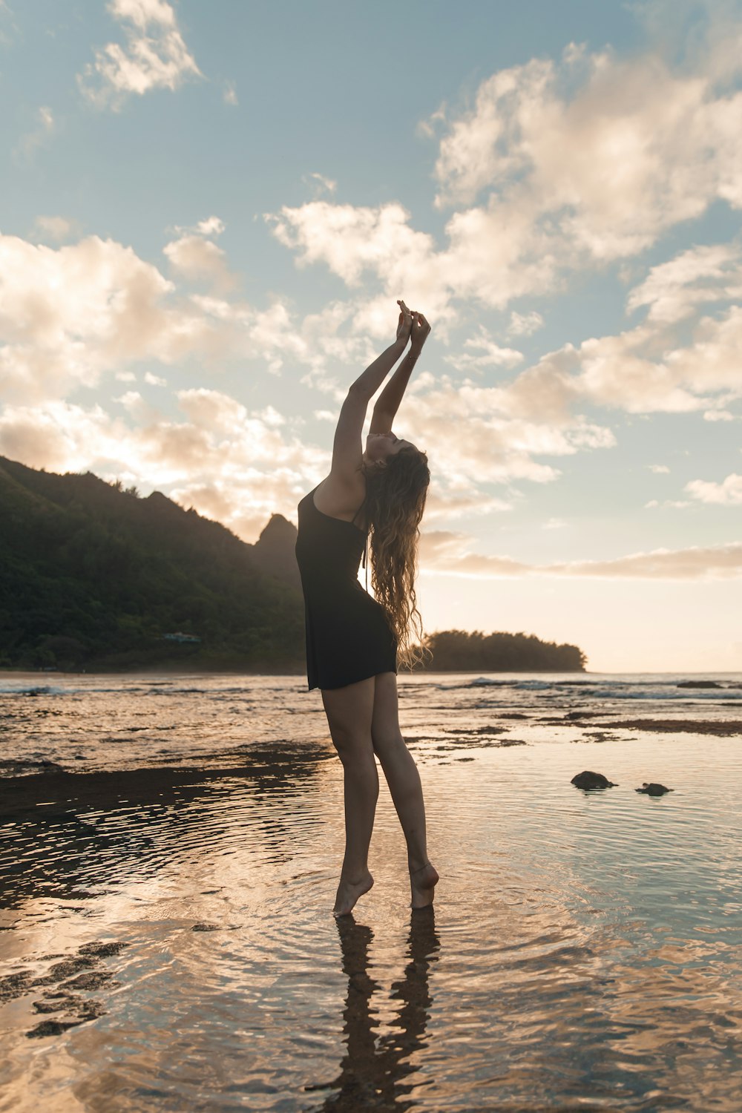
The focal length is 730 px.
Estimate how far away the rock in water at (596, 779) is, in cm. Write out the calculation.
Opposite edges: (571, 784), (610, 781)
Actual size ≈ 28.2 cm
Apparent size = sqrt((610 - 571)^2 + (784 - 781)^2) = 39 px
Depth = focal length * actual size / apparent size = 730 * 28.2 / 39 = 527.8 cm
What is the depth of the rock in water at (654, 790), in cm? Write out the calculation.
Opposite edges: (635, 789), (670, 790)
Actual size ≈ 23.5 cm
Apparent size = sqrt((670 - 635)^2 + (790 - 789)^2) = 35 px
Depth = focal length * actual size / apparent size = 730 * 23.5 / 35 = 490.1 cm
